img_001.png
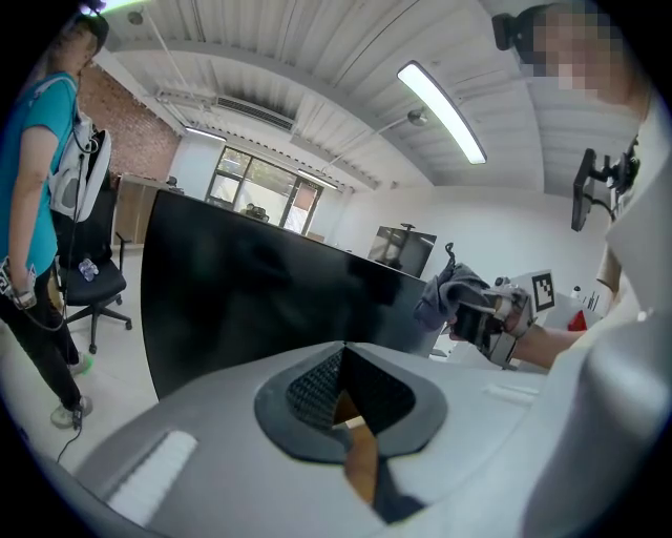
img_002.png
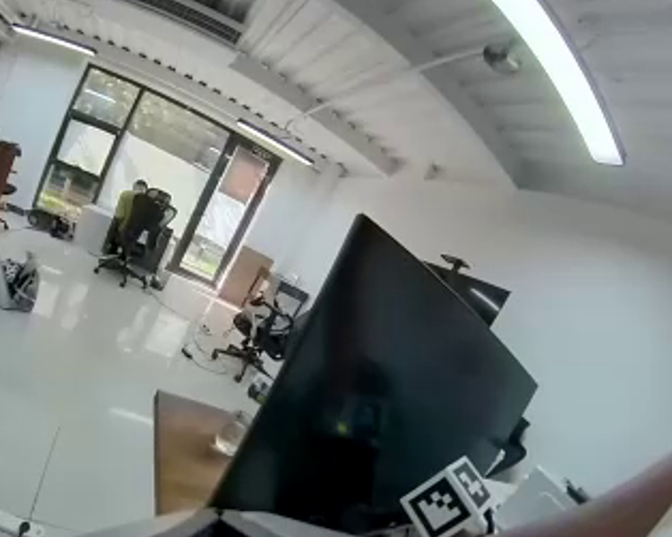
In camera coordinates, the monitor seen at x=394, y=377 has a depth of 0.356 meters.
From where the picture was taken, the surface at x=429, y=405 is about 0.406 meters away.
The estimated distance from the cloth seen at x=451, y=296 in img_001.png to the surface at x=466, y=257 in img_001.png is 2.182 meters.
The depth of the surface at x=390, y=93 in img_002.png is 3.056 meters.
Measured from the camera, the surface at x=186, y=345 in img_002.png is 2.566 meters away.
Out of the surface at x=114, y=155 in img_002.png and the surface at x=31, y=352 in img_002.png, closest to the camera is the surface at x=31, y=352 in img_002.png.
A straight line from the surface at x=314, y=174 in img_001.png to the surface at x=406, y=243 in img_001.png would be 3.801 meters long.
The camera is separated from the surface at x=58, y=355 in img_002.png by 1.333 meters.
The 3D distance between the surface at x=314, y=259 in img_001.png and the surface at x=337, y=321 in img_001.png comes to 0.083 meters.
